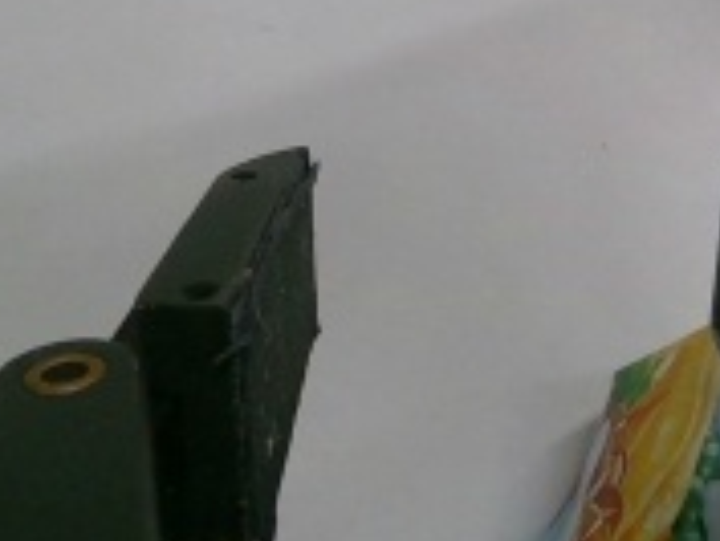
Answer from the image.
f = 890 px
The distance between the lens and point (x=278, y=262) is 9.1cm.
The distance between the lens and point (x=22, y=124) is 20.3cm.
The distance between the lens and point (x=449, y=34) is 25.8cm.
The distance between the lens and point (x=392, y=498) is 19.1cm.
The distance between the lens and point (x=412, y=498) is 19.2cm.
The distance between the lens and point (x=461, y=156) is 23.9cm.
